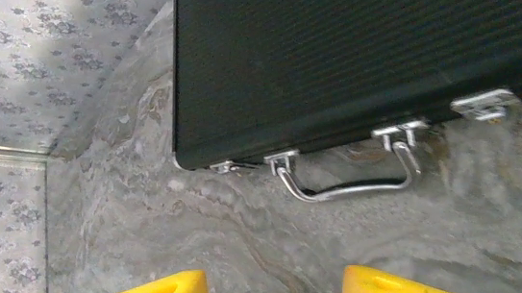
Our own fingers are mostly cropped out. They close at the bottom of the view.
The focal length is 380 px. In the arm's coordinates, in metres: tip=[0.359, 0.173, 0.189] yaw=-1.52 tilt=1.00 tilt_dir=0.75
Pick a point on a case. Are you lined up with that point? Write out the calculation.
Case: at (366, 29)
Where the gripper would land if lowered vertically: (491, 258)
Offset right in the picture: about -0.024 m
Offset up in the picture: about 0.125 m
Picture right, in the arm's axes = (cos(yaw), sin(yaw)) = (cos(-1.52), sin(-1.52)) = (0.051, -0.999)
Picture up, in the arm's axes = (-sin(yaw), cos(yaw)) = (0.999, 0.051)
Move = offset right * picture right + offset up * picture up = -0.024 * (0.051, -0.999) + 0.125 * (0.999, 0.051) = (0.124, 0.030) m
New position = tip + move = (0.359, 0.173) + (0.124, 0.030) = (0.483, 0.203) m
Distance to move = sqrt(0.124^2 + 0.030^2) = 0.128 m
Lined up (within 0.02 m)? 0.128 >= 0.02, so no
